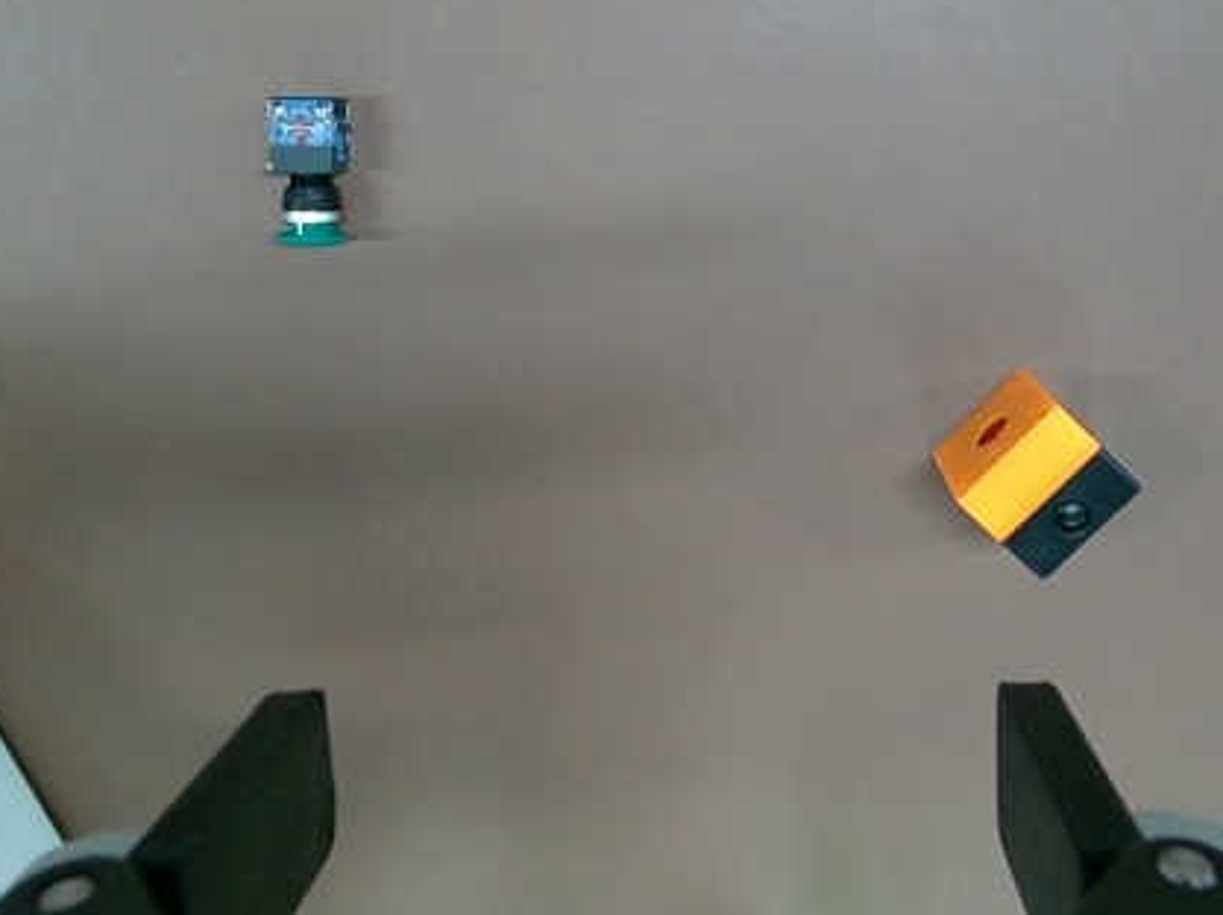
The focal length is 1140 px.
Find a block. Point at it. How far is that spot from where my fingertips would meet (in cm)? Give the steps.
Where the fingertips would meet: pixel (665, 705), depth ~ 16.4 cm
Block: pixel (1022, 464), depth ~ 57.7 cm
Forward = object depth - fingertip depth = 57.7 - 16.4 = 41.3 cm
Right of the fingertips ~ 15.4 cm
Down from the fingertips ~ 2.8 cm
Total distance = sqrt(forward**2 + right**2 + down**2) = sqrt(41.3**2 + 15.4**2 + 2.8**2) = 44.2 cm
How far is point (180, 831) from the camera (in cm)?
11.4
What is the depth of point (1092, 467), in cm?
57.7
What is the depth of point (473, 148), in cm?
62.0
